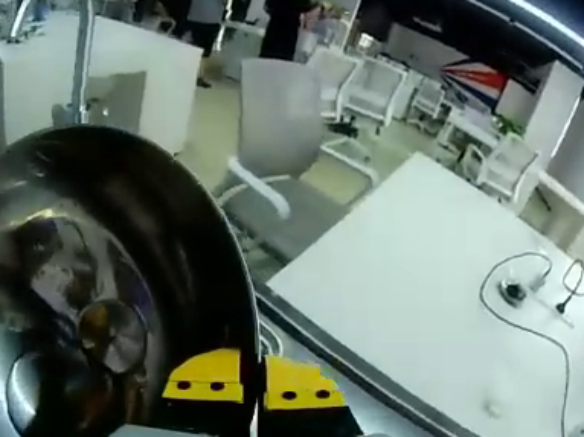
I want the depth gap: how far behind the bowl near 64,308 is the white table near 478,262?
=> 56.8 cm
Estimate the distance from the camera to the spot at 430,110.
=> 509.7 cm
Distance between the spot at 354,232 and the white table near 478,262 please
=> 35.8 cm
